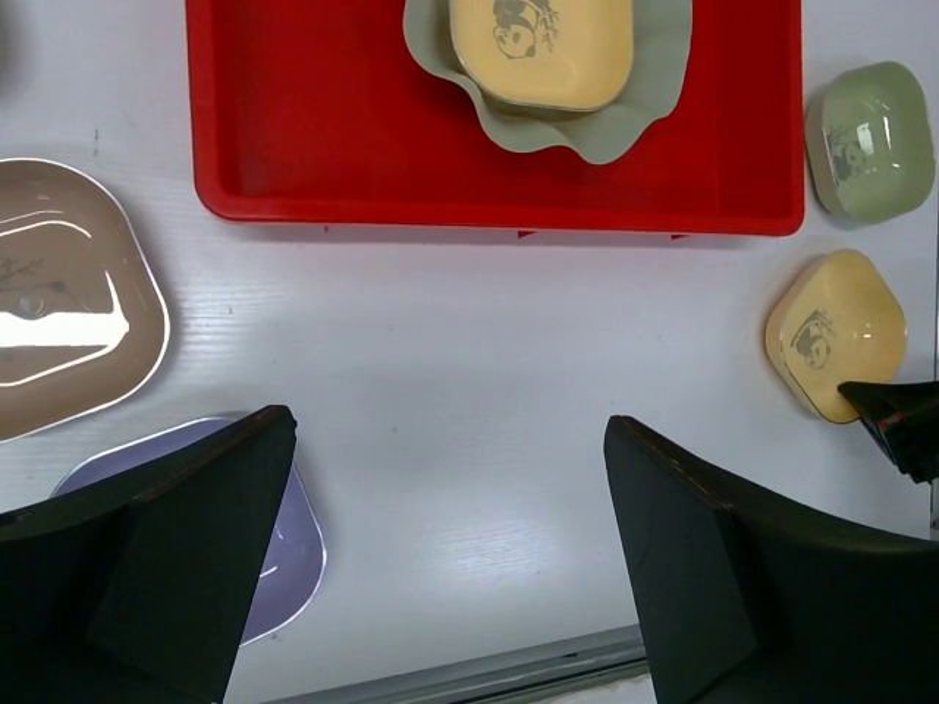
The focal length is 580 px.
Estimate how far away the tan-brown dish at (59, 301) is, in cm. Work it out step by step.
Real size ≈ 13.5 cm
Edges: (85, 175), (85, 414)
Apparent size = 414 − 175 = 239 px
Distance from the camera = focal length × real size / apparent size = 580 × 13.5 / 239 = 32.8 cm
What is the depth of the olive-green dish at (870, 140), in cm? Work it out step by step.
Real size ≈ 14.7 cm
Edges: (856, 69), (881, 221)
Apparent size = √((881 − 856)² + (221 − 69)²) = 154 px
Distance from the camera = focal length × real size / apparent size = 580 × 14.7 / 154 = 55.4 cm
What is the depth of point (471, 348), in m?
0.44
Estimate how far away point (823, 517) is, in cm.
8.0
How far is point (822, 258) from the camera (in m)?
0.54
